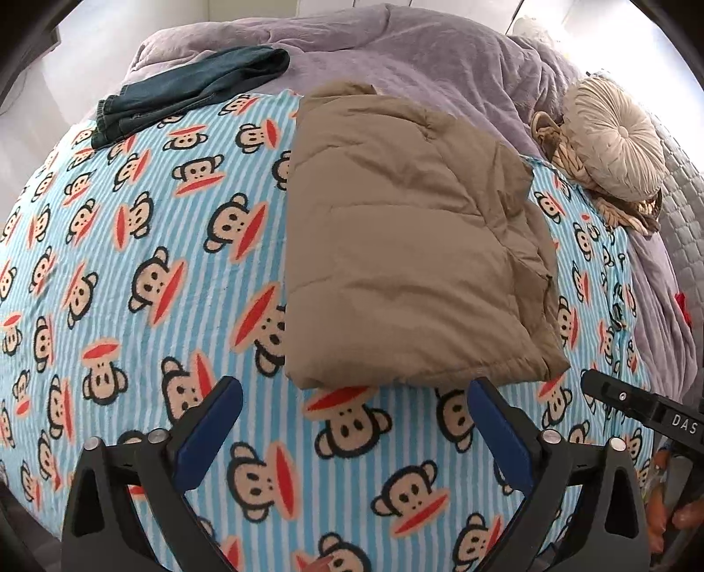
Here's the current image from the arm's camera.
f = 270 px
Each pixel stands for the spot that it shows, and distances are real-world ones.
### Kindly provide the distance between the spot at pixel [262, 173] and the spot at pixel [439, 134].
~0.226 metres

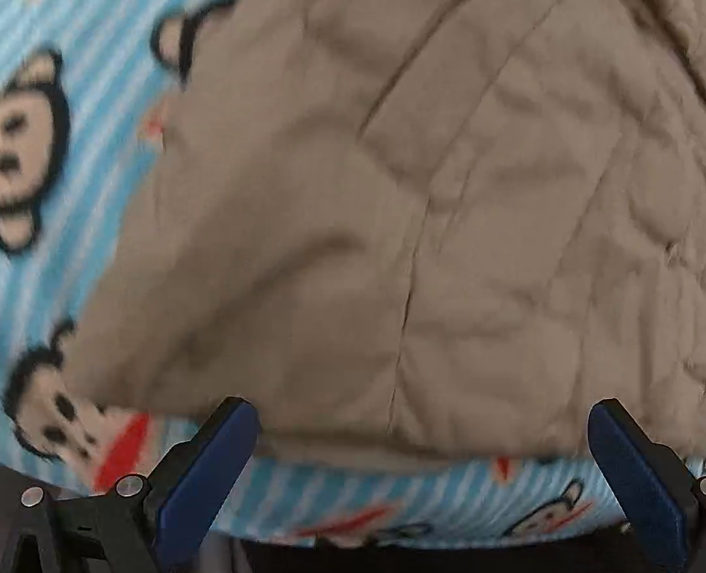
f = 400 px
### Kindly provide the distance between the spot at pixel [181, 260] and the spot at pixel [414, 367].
~0.097 metres

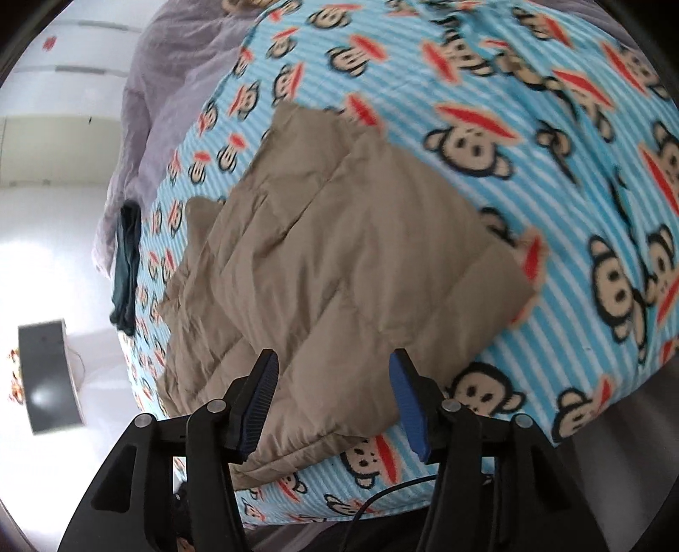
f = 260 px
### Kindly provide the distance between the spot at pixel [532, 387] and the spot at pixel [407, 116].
~0.281 metres

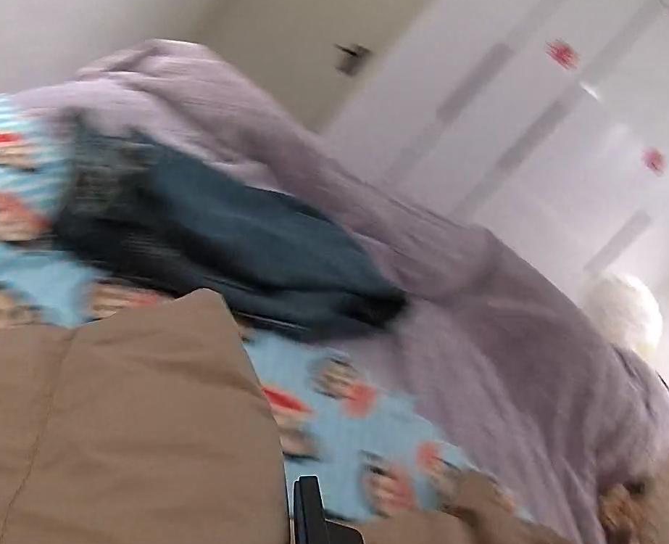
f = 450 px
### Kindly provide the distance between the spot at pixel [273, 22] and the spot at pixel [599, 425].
~2.434 metres

